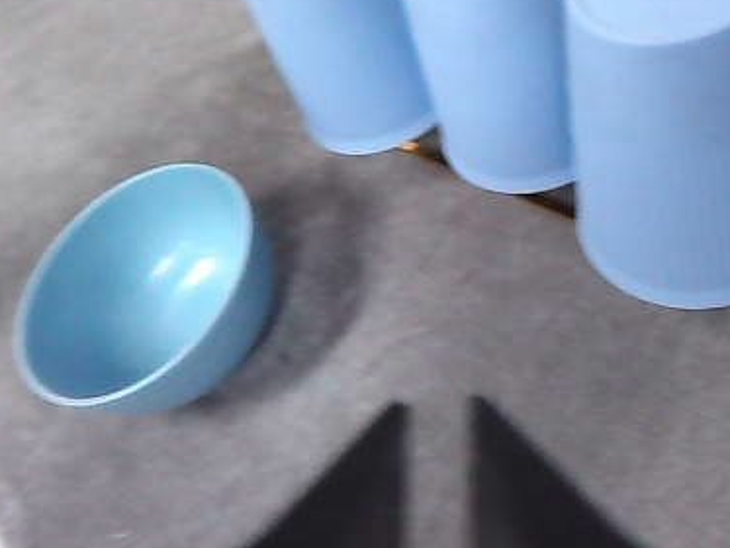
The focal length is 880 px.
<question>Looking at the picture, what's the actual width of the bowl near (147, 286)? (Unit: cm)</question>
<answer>12.0 cm</answer>
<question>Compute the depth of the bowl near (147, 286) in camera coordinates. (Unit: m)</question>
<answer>0.438 m</answer>
